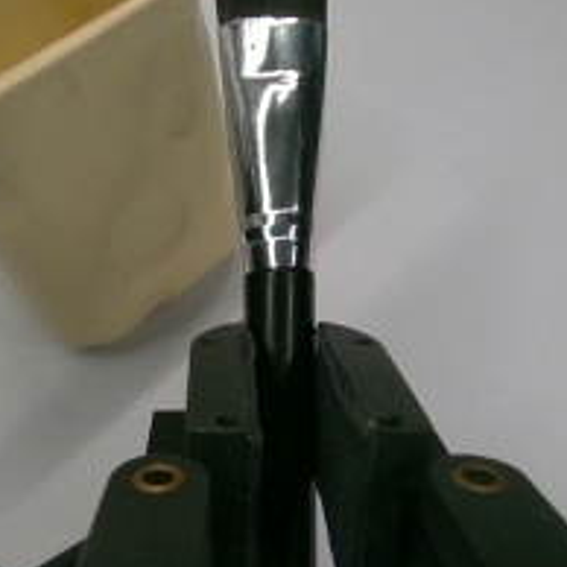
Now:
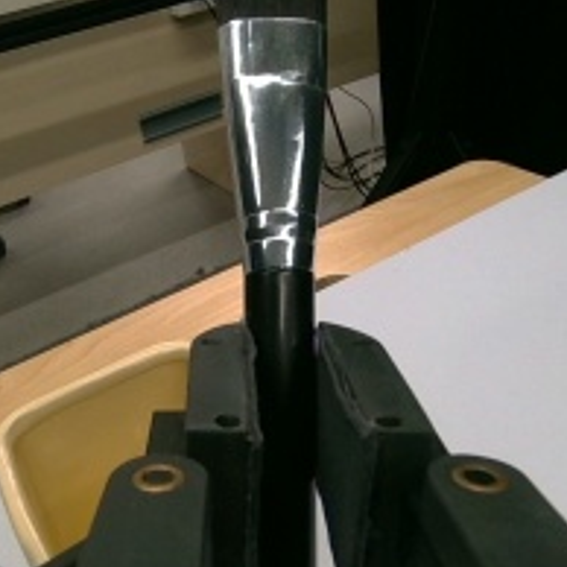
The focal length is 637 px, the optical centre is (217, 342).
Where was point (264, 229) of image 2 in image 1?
moved
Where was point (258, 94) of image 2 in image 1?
moved
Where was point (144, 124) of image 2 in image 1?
out of view
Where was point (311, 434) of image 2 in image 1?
on the gripper
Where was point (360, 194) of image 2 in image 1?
out of view
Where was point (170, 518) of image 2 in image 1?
on the gripper
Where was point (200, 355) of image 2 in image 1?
on the gripper
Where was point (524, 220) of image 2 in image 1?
out of view
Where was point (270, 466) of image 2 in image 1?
on the gripper
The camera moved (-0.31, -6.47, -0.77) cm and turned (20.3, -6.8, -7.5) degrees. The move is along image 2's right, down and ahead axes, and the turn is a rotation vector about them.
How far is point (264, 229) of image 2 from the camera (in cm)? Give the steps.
Same point in image 1: it moved, so can't triangulate
Depth by eye ≈ 9.1 cm
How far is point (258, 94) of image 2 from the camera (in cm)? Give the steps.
Same point in image 1: it moved, so can't triangulate
Depth by eye ≈ 9.4 cm
